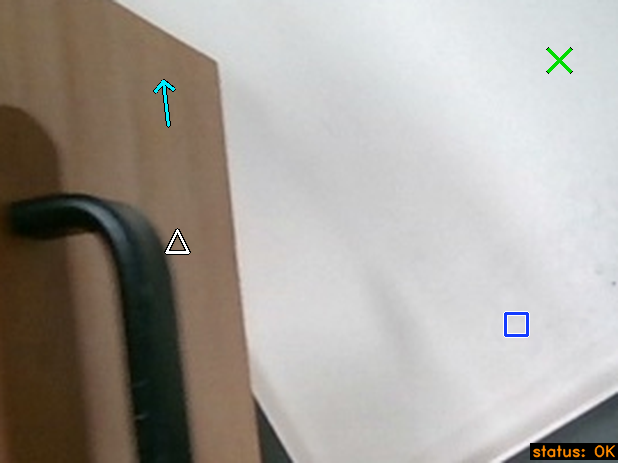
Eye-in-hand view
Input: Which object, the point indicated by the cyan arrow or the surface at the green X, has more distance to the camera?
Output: surface at the green X
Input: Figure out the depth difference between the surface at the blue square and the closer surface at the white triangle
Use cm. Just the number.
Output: 18.4
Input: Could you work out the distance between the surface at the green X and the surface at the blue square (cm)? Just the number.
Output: 12.4
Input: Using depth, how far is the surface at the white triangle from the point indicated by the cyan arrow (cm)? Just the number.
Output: 4.2
